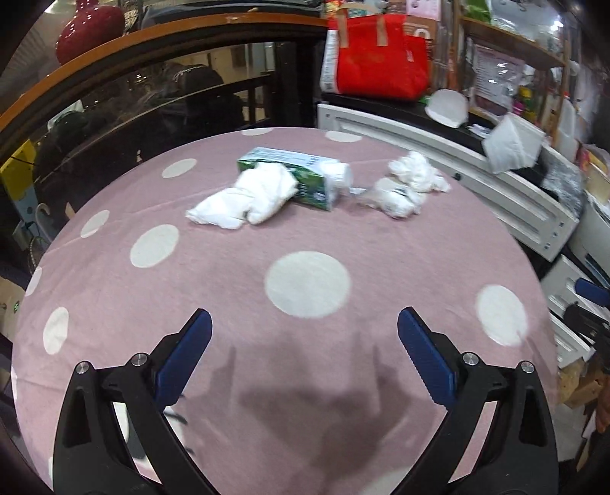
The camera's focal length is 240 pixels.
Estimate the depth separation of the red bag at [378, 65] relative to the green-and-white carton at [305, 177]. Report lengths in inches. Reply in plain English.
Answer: With the green-and-white carton at [305, 177] set to zero depth, the red bag at [378, 65] sits at 8.3 inches.
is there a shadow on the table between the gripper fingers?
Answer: yes, there is
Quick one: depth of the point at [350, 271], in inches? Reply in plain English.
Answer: The camera depth at the point at [350, 271] is 8.0 inches.
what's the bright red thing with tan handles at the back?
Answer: a bag
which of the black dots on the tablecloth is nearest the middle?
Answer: The dots on the cloth are white, not black.
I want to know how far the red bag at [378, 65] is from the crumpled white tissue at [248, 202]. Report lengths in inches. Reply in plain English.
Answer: The straight-line distance between the red bag at [378, 65] and the crumpled white tissue at [248, 202] is 20.8 inches.
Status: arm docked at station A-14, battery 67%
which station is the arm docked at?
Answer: station A-14
